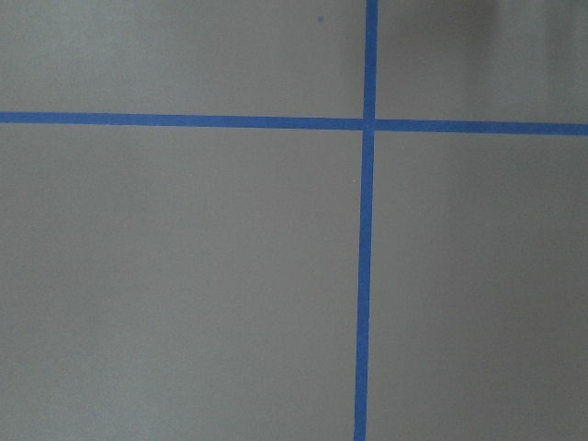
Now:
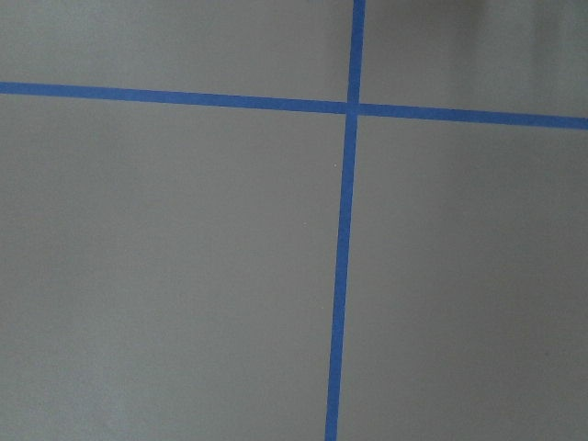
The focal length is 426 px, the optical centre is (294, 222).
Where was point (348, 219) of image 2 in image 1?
[369, 233]
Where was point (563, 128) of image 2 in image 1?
[582, 135]
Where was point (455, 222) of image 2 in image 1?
[476, 234]
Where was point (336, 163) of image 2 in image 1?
[355, 179]
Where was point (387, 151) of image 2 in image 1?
[405, 165]
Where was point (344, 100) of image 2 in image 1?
[361, 117]
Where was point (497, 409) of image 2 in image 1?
[528, 423]
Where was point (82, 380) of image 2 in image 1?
[110, 401]
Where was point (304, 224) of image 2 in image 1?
[325, 240]
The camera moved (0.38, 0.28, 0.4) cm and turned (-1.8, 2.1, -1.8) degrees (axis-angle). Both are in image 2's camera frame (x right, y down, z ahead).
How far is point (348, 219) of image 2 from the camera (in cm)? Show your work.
Same point in image 1: (369, 233)
Lens distortion: small
Corrected for the turn = (369, 233) rotated by (1.8, -2.1, 1.8) degrees = (353, 222)
Disparity in x = 353 - 348 = 5 px, too small to triangulate
Estimated depth: about 36.2 cm
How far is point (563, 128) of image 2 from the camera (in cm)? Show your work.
Same point in image 1: (582, 135)
Lens distortion: small
Corrected for the turn = (582, 135) rotated by (1.8, -2.1, 1.8) degrees = (564, 132)
Disparity in y = 132 - 128 = 4 px, too small to triangulate
Estimated depth: about 35.7 cm
